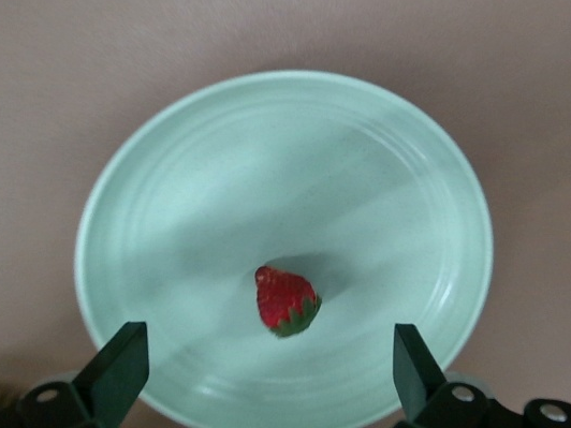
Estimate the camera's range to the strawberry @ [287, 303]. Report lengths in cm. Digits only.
20.0
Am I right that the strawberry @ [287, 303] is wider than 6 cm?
Nope
